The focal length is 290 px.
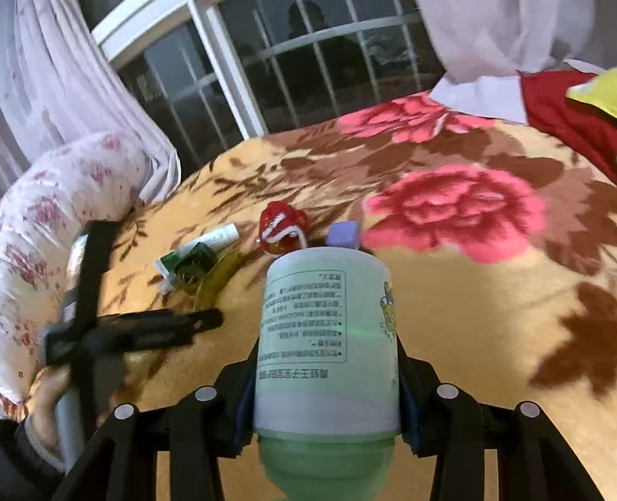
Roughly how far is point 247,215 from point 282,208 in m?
0.138

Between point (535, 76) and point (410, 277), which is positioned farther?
point (535, 76)

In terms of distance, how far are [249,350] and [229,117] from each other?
68.2 cm

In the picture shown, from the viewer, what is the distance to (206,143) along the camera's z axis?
76.6 centimetres

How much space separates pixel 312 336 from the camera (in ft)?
0.219

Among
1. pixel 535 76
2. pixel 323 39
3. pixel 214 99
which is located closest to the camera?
pixel 535 76

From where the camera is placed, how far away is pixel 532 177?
262 millimetres

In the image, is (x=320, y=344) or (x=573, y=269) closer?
(x=320, y=344)

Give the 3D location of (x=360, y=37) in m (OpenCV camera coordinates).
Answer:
(0.112, -0.510, 0.534)

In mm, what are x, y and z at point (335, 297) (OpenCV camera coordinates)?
(7, 12, 71)

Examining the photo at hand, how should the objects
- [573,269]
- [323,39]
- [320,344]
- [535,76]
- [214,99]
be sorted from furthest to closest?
1. [214,99]
2. [323,39]
3. [535,76]
4. [573,269]
5. [320,344]

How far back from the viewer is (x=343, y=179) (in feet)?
1.304

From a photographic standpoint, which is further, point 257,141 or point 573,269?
point 257,141

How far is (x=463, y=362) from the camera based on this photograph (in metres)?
0.145

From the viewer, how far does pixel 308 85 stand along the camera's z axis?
0.635 metres

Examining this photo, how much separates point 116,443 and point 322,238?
27.5cm

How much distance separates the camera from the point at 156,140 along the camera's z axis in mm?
614

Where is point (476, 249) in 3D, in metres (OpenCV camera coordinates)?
(0.150, -0.003, 0.225)

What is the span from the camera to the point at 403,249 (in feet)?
0.842

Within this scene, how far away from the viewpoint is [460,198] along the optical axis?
27.7 cm

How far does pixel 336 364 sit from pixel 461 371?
12.1 centimetres

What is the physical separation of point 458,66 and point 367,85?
266mm

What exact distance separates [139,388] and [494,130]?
0.571 m
